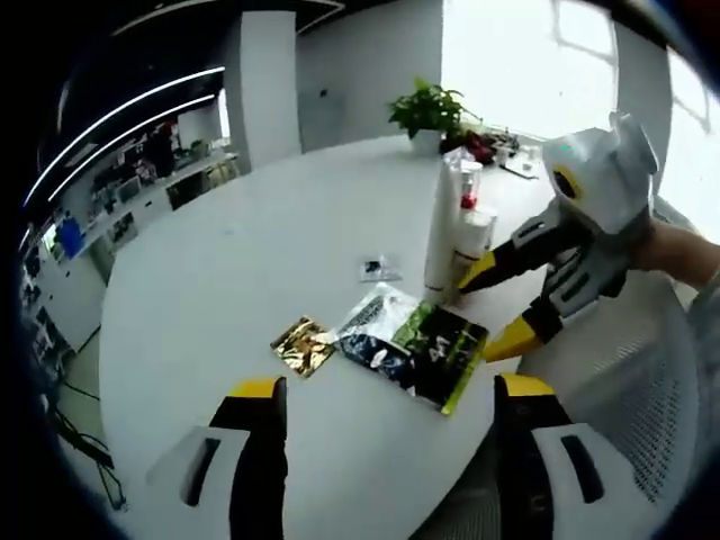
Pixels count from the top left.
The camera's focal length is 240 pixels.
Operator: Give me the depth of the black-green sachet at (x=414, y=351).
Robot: That's 245 millimeters.
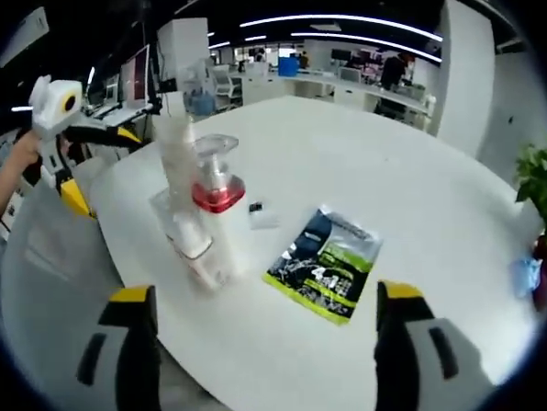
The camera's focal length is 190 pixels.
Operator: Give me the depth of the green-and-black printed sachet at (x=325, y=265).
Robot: That's 233 millimeters.
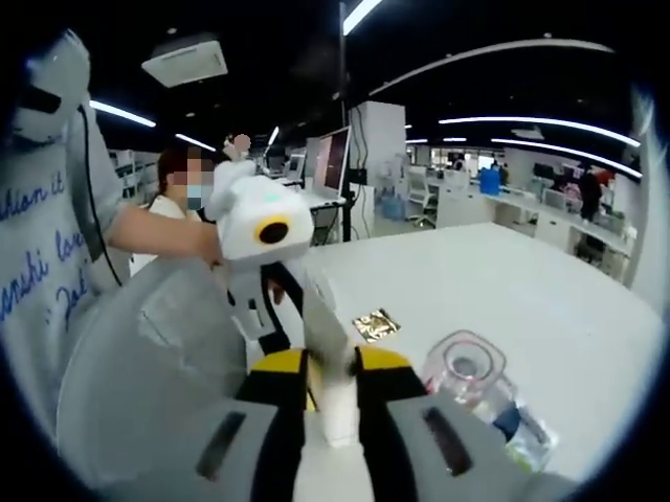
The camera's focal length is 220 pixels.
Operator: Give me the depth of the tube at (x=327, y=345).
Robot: That's 98 millimeters.
